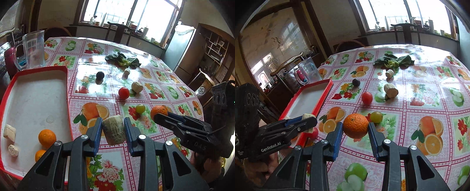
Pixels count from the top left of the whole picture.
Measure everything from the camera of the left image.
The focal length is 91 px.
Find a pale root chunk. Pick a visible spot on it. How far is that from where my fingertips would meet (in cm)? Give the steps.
Where the fingertips would meet: pixel (113, 120), depth ≈ 13.1 cm
Pale root chunk: pixel (113, 129), depth ≈ 10.2 cm
Forward = object depth − fingertip depth = 10.2 − 13.1 = -2.9 cm
Right of the fingertips ≈ 0.1 cm
Down from the fingertips ≈ 0.4 cm
Total distance = √(forward² + right² + down²) = √((-2.9)² + 0.1² + 0.4²) = 2.9 cm
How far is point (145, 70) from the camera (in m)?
0.436
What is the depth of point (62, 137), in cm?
14.1
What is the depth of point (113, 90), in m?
0.275
